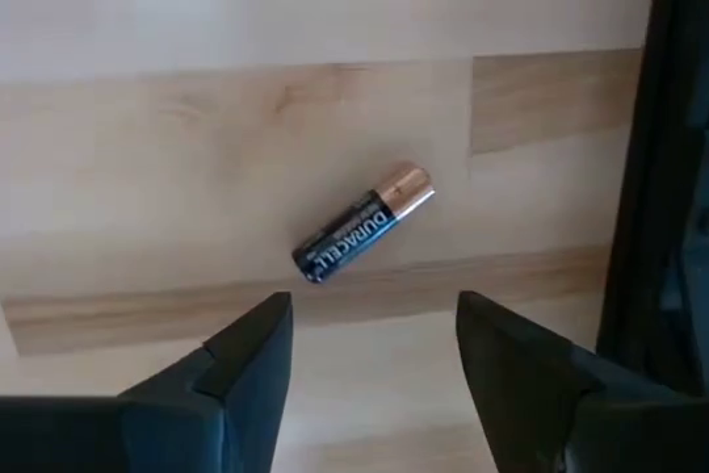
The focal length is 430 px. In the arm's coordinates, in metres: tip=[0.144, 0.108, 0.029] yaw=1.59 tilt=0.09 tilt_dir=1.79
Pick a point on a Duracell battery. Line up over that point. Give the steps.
Duracell battery: at (387, 202)
Spot straight below the gripper: (352, 263)
Error right in the picture ≈ 0.011 m
Error up in the picture ≈ 0.020 m
Picture right, in the arm's axes = (cos(yaw), sin(yaw)) = (cos(1.59), sin(1.59)) = (-0.019, 1.000)
Picture up, in the arm's axes = (-sin(yaw), cos(yaw)) = (-1.000, -0.019)
Move = error right · picture right + error up · picture up = 0.011 · (-0.019, 1.000) + 0.020 · (-1.000, -0.019) = (-0.020, 0.011) m
Target = tip + move = (0.144, 0.108) + (-0.020, 0.011) = (0.124, 0.119) m
Distance to move = √((-0.020)² + 0.011²) = 0.023 m
Lined up before moving (within 0.02 m)? 0.023 ≥ 0.02, so no
